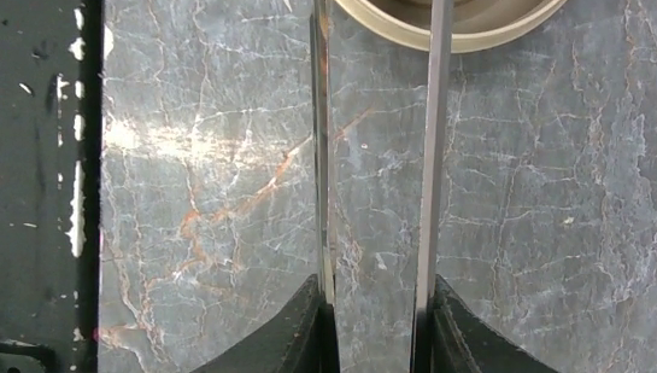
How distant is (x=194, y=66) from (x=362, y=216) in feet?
0.330

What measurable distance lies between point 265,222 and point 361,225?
46mm

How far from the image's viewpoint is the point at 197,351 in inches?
10.62

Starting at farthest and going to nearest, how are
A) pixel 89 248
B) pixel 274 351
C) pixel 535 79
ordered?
pixel 89 248 → pixel 535 79 → pixel 274 351

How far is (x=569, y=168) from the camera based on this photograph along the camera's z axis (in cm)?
24.3

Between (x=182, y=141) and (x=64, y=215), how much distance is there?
67mm

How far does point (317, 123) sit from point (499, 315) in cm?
13.5

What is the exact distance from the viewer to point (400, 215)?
25.1 cm

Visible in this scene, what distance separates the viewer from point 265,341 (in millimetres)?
96

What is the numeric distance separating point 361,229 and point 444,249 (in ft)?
0.140

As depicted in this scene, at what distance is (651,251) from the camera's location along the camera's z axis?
0.251 meters

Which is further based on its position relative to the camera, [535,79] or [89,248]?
[89,248]

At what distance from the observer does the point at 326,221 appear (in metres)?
0.249

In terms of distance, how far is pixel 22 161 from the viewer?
25.1 cm

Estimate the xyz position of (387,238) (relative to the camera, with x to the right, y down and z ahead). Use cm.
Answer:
(2.9, 2.6, 25.4)

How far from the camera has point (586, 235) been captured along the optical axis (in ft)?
0.820

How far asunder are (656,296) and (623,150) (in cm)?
8.3

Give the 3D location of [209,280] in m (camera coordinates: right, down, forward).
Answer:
(-0.058, 0.047, 0.261)

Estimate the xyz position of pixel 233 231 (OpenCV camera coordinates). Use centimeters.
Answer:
(-4.5, 2.2, 25.5)

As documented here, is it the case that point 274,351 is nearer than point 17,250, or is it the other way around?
point 274,351

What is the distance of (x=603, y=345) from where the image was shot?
0.862 feet

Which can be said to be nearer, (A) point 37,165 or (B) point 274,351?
(B) point 274,351

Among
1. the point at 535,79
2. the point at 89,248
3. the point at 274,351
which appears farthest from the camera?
the point at 89,248
